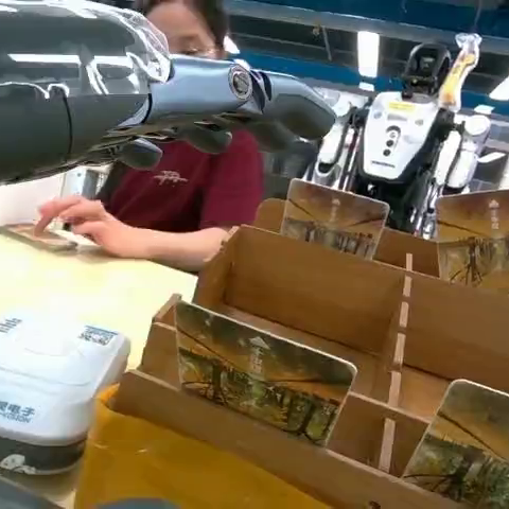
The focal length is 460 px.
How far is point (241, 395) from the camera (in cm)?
14.5
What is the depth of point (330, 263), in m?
0.24
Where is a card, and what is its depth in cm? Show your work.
Pixel: (249, 370)
Opposite edges: (177, 342), (341, 406)
Size in pixels = √((341 − 177)² + (406 − 342)²) = 176 px
Physical size ≈ 5.2 cm
Distance from the camera = focal length × physical size ÷ size in pixels = 460 × 5.2 ÷ 176 = 13.6 cm
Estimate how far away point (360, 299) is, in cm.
24.2
